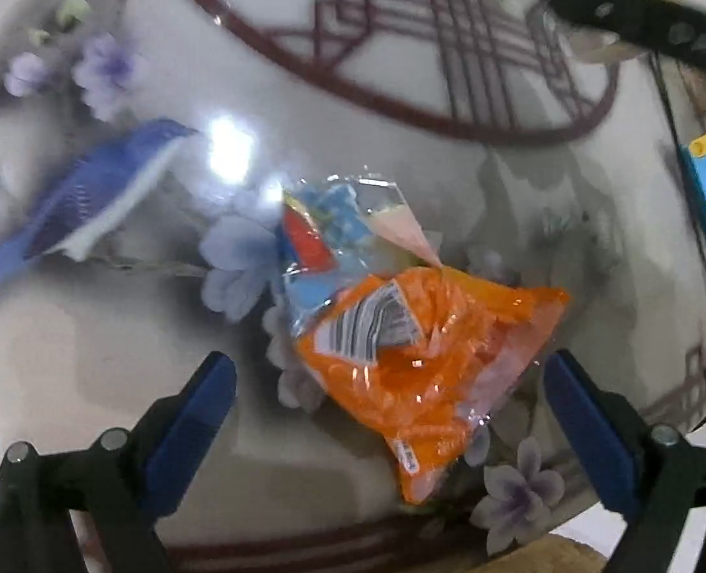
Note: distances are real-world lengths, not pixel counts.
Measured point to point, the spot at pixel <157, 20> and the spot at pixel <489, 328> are 21.6 cm apart.
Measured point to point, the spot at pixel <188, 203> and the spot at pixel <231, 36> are 9.0 cm apart.
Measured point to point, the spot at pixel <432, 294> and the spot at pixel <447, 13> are 20.1 cm apart.
